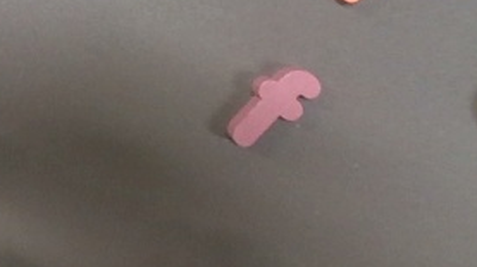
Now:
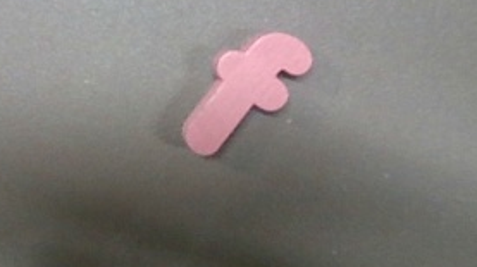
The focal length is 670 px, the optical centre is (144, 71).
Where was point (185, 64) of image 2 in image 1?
[233, 83]
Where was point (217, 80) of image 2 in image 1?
[256, 97]
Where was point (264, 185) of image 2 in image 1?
[276, 167]
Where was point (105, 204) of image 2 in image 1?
[169, 173]
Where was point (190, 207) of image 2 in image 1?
[226, 179]
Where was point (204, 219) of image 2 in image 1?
[234, 187]
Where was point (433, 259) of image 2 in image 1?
[379, 221]
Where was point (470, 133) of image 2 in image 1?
[413, 142]
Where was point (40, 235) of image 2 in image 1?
[122, 191]
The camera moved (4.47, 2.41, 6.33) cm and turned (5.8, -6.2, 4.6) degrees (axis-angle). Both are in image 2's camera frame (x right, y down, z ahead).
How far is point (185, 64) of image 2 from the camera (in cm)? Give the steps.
Same point in image 1: (233, 83)
Lens distortion: small
Corrected for the turn = (233, 83) rotated by (-5.8, 6.2, -4.6) degrees = (312, 142)
Parallax in x = 312 - 185 = 127 px
Pixels from centre = 312 - 144 = 168 px
Depth = (focal length · move right - pixels from centre · move ahead) / parallax = (670 · 4.47 - 168 · 6.33) / 127 = (2994.9 - 1063.44) / 127 = 1931.46 / 127 = 15.2 cm
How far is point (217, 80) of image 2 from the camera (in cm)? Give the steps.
Same point in image 1: (256, 97)
Lens distortion: small
Corrected for the turn = (256, 97) rotated by (-5.8, 6.2, -4.6) degrees = (338, 155)
Parallax in x = 338 - 217 = 121 px
Pixels from centre = 338 - 144 = 194 px
Depth = (focal length · move right - pixels from centre · move ahead) / parallax = (670 · 4.47 - 194 · 6.33) / 121 = (2994.9 - 1228.02) / 121 = 1766.88 / 121 = 14.6 cm
